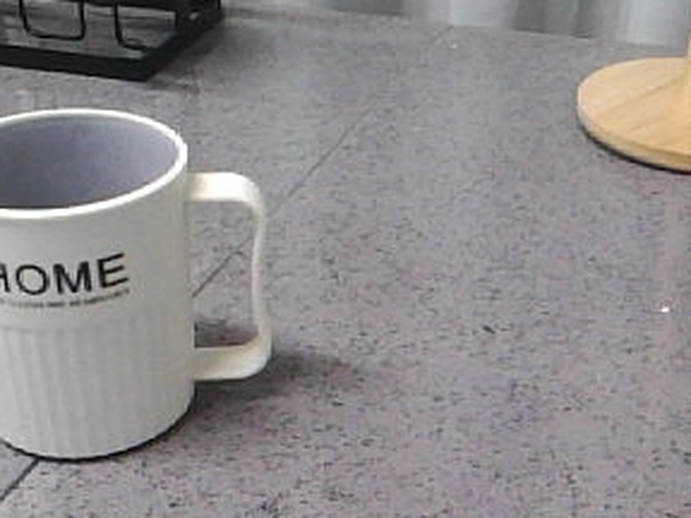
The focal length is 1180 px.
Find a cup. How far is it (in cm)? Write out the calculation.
Position in the image: (10, 176)
Edge pixels: (72, 112), (154, 435)
Apparent size = √((154 - 72)² + (435 - 112)²) = 333 px
Actual size ≈ 11.6 cm
Depth = focal length · actual size / apparent size = 1180 · 11.6 / 333 = 41.1 cm
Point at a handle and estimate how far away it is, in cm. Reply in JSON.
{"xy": [238, 360], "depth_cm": 42.3}
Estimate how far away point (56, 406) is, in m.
0.38
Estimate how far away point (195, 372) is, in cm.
41.9
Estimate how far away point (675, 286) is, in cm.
49.6
